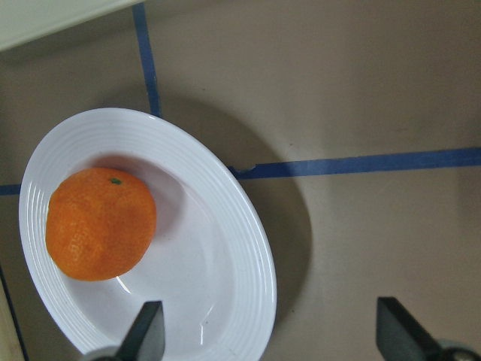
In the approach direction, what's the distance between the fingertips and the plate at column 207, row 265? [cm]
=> Roughly 9.4 cm.
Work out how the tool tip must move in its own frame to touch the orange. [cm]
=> Left by 9.6 cm, up by 3.2 cm, forward by 5.4 cm.
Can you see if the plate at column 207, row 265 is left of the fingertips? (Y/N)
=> Y.
